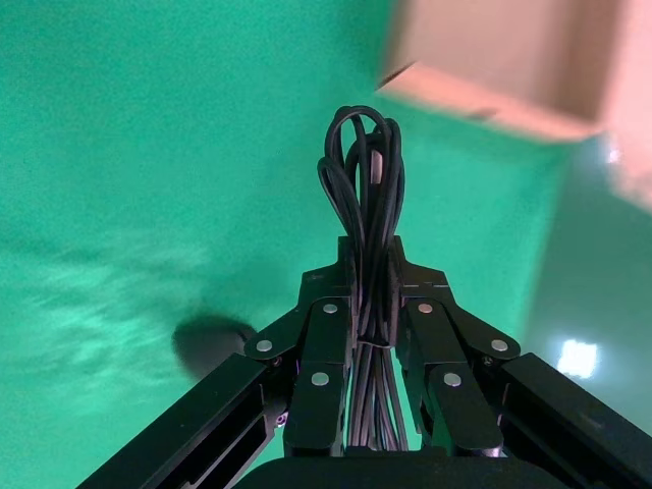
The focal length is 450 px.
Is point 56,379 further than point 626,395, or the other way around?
point 626,395

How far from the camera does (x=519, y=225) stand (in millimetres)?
396

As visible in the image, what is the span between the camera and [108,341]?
1.054 feet

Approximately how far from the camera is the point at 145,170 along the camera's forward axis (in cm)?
31.6

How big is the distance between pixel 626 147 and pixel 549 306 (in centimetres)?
17.0

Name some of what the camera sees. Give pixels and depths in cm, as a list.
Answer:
- black mouse (209,345): 33.9 cm

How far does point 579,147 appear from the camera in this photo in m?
0.40

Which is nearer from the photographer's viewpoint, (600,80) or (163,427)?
(163,427)

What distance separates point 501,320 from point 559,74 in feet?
0.74

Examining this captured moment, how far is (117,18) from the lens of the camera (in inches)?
11.90

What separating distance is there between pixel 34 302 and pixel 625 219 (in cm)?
51.3

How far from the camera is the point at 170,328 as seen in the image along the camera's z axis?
33.1cm

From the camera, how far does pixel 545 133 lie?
1.239 feet

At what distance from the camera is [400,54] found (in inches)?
13.64

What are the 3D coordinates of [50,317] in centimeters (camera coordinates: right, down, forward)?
(-18.9, 5.0, 31.0)

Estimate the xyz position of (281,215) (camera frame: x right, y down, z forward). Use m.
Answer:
(-0.033, -0.022, 0.341)

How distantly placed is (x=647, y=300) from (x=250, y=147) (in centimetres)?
42.8

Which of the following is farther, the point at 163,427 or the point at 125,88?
the point at 125,88
